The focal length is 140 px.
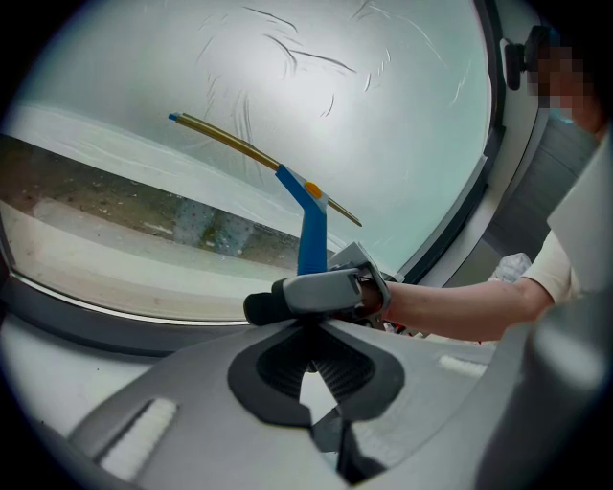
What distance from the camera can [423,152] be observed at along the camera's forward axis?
0.28 m

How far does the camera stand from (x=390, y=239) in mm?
494

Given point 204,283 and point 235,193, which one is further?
point 204,283

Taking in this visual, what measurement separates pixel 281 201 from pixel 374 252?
412 millimetres

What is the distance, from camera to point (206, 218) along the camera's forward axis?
201 mm

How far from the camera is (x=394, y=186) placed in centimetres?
30.8

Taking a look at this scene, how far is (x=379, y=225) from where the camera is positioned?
389 millimetres

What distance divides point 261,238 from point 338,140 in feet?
0.74

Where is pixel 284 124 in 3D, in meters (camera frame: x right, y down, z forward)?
(-0.028, -0.145, 0.140)

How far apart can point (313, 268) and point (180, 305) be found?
1.444ft

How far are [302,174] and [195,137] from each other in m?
0.14

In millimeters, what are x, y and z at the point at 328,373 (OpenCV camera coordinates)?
(14, 88, 80)

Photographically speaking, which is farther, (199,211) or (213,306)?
(213,306)

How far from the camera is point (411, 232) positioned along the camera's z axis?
22.38 inches

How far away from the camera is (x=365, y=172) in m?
0.24

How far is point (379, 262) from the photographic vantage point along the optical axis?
59.3 centimetres

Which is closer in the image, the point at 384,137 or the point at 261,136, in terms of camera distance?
the point at 261,136
